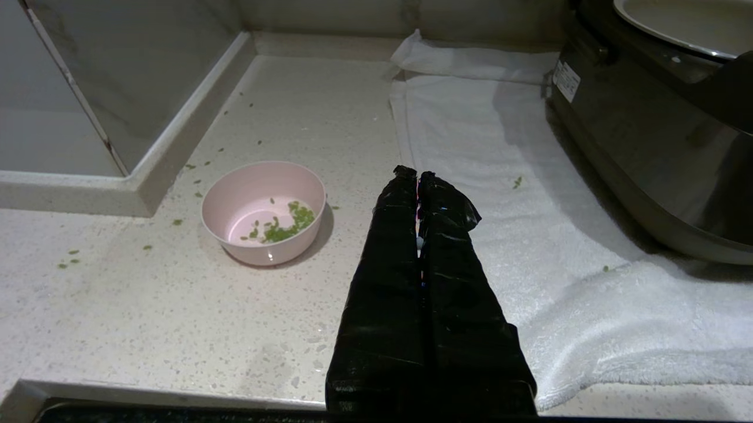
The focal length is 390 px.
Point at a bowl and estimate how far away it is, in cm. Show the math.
Pixel: (257, 198)
Edges: (224, 248), (310, 170)
Size in pixels = √((310 - 224)² + (248 - 170)²) = 116 px
Physical size ≈ 11.9 cm
Depth = focal length · physical size / size in pixels = 390 · 11.9 / 116 = 40.0 cm
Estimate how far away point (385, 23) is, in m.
0.663
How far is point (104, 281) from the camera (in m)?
0.357
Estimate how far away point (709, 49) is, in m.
0.324
